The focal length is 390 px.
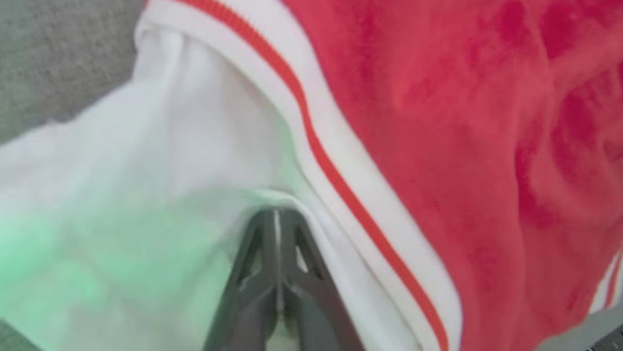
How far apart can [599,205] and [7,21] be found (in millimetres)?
212

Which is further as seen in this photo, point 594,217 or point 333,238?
point 594,217

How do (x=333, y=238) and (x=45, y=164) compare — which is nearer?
(x=45, y=164)

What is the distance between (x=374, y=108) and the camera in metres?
0.117

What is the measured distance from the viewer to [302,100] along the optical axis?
10.6 cm

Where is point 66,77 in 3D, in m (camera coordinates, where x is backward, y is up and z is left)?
(-0.093, 0.025, 0.063)

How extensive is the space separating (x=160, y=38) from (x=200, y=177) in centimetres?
3.8

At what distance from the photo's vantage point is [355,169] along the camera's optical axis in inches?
4.60

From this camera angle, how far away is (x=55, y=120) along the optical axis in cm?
9.3

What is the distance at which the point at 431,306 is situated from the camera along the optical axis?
125mm

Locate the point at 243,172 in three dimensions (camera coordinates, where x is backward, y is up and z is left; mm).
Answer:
(-106, 1, 19)

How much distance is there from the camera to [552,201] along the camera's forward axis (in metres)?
0.154

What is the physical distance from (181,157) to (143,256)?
27mm

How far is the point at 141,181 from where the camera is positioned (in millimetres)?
96

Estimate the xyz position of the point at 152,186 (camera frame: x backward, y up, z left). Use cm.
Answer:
(-9.7, -0.3, 4.1)

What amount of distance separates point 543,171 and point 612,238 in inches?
2.25

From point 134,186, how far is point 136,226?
1.1 cm

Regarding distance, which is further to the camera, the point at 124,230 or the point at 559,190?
the point at 559,190

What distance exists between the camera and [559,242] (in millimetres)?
163

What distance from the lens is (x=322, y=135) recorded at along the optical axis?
0.114 m
